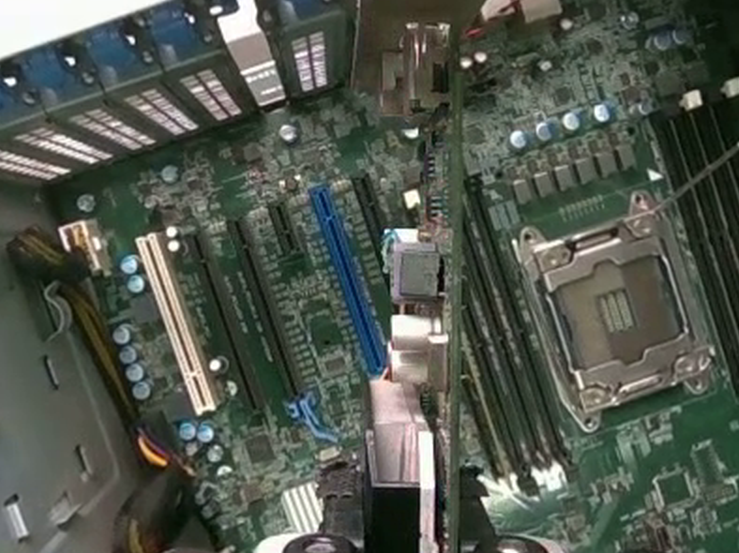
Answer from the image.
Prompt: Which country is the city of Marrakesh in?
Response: Marrakesh is in Morocco.

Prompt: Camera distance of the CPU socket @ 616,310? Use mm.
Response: 354 mm.

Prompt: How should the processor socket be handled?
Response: Gently, without touching its contacts

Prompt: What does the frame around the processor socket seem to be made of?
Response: Metal

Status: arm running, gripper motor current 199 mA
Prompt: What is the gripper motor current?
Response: The gripper motor current is 199 mA.

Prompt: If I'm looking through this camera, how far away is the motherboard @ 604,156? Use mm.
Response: 348 mm.

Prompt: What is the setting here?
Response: Inside an open computer case

